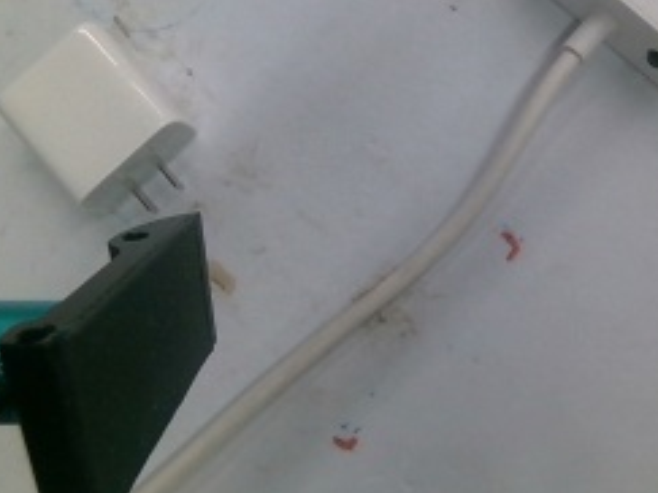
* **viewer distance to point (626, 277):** 0.207m.
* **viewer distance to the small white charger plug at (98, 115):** 0.213m.
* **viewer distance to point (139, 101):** 0.211m.
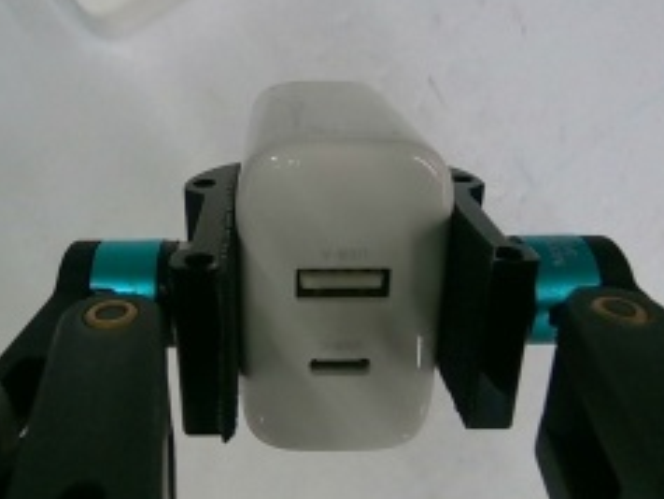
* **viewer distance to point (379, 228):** 0.092m.
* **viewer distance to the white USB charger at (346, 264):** 0.093m.
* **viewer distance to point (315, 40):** 0.254m.
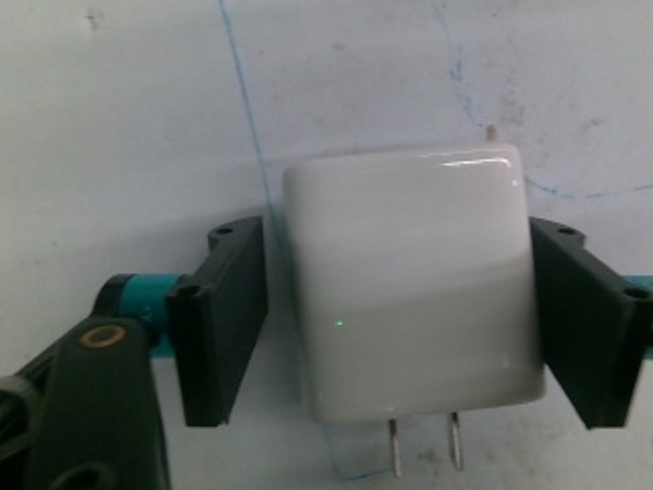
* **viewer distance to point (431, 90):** 0.109m.
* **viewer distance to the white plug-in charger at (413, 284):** 0.084m.
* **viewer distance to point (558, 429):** 0.103m.
